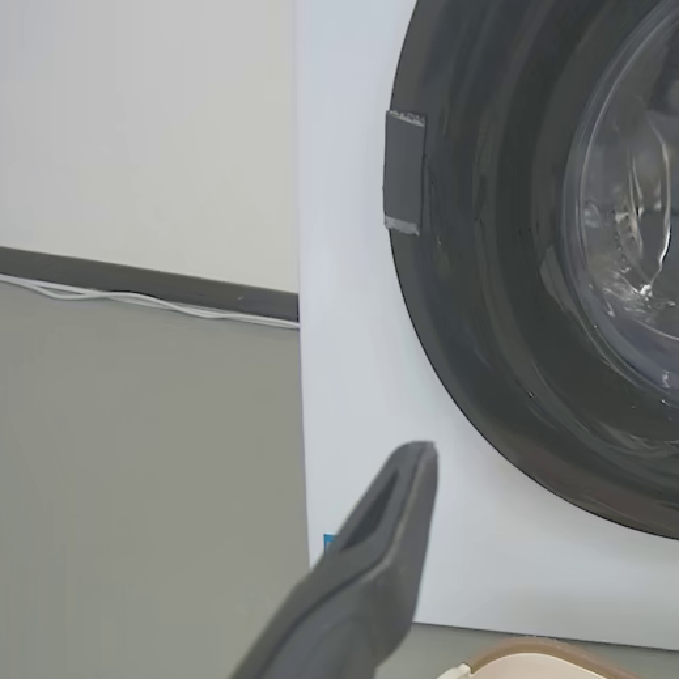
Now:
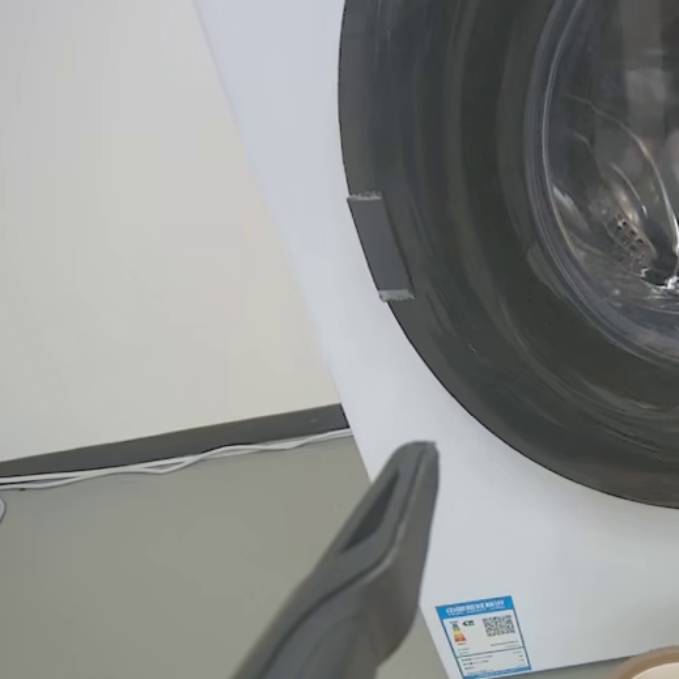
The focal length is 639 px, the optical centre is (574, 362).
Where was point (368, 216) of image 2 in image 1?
[403, 139]
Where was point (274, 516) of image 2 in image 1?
[165, 384]
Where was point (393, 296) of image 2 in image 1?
[398, 226]
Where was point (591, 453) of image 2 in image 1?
[532, 436]
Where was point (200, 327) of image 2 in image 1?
[144, 164]
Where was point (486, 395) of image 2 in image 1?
[450, 350]
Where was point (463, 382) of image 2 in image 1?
[433, 330]
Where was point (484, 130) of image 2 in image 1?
[544, 93]
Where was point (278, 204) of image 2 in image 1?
[304, 87]
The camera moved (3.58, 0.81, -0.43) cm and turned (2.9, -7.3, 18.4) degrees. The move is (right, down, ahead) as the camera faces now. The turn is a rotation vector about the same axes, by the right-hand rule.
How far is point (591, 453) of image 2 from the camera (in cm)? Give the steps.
In image 1: (532, 436)
Lens distortion: small
Without the rotation = (532, 436) rotated by (-2.9, 7.3, -18.4) degrees = (643, 465)
Parallax in x = 643 - 591 = 52 px
Pixels from centre = 643 - 574 = 69 px
Depth = (focal length * move right - pixels from centre * move ahead) / parallax = (639 * 3.58 - 69 * (-0.43)) / 52 = (2287.62 - (-29.67)) / 52 = 2317.29 / 52 = 44.6 cm
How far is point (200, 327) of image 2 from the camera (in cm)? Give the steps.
In image 1: (144, 164)
Lens distortion: too large to triangulate
Estimated depth ~ 103.1 cm
